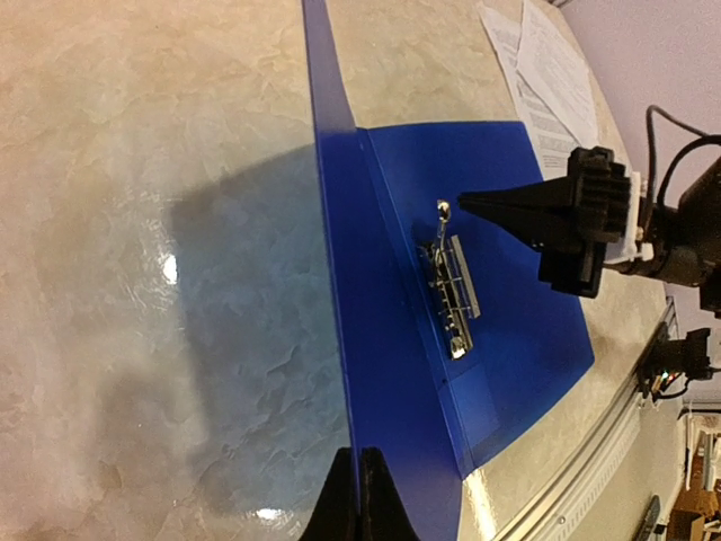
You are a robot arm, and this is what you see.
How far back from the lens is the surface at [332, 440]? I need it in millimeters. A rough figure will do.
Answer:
248 millimetres
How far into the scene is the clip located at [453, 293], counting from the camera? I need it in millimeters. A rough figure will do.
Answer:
305 millimetres
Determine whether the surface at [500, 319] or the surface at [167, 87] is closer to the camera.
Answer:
The surface at [167, 87]
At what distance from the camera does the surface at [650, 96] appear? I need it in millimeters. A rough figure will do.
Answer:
590 millimetres
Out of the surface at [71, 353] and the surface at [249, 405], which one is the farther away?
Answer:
The surface at [249, 405]
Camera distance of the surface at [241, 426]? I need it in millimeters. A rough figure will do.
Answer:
220 millimetres
